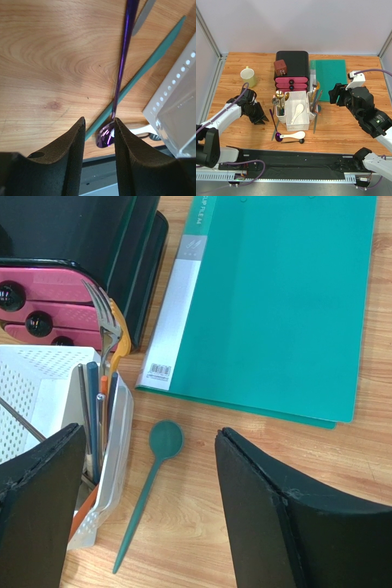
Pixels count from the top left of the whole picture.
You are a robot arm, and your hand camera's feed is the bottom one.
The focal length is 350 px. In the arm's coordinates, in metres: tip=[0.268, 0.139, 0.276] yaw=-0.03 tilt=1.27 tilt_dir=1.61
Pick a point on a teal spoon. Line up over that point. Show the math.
Teal spoon: at (146, 490)
Spot straight below the gripper: (203, 492)
Offset right in the image ≈ -0.065 m
Offset up in the image ≈ 0.003 m
Image right, in the arm's axes = (cos(yaw), sin(yaw)) = (cos(-0.03), sin(-0.03)) = (1.000, -0.030)
Image up, in the arm's axes = (-sin(yaw), cos(yaw)) = (0.030, 1.000)
Move = offset right × image right + offset up × image up = -0.065 × (1.000, -0.030) + 0.003 × (0.030, 1.000) = (-0.065, 0.005) m
Goal = tip + move = (0.268, 0.139) + (-0.065, 0.005) = (0.203, 0.144) m
Length of the move = √((-0.065)² + 0.005²) = 0.065 m
Lined up to begin with (within 0.02 m)? 0.065 ≥ 0.02, so no
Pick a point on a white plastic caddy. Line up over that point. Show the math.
White plastic caddy: at (39, 368)
Spot straight below the gripper: (203, 492)
Offset right in the image ≈ -0.196 m
Offset up in the image ≈ 0.153 m
Image right, in the arm's axes = (cos(yaw), sin(yaw)) = (cos(-0.03), sin(-0.03)) = (1.000, -0.030)
Image up, in the arm's axes = (-sin(yaw), cos(yaw)) = (0.030, 1.000)
Move = offset right × image right + offset up × image up = -0.196 × (1.000, -0.030) + 0.153 × (0.030, 1.000) = (-0.191, 0.159) m
Goal = tip + move = (0.268, 0.139) + (-0.191, 0.159) = (0.077, 0.298) m
Length of the move = √((-0.191)² + 0.159²) = 0.249 m
Lined up to begin with (within 0.02 m)? 0.249 ≥ 0.02, so no
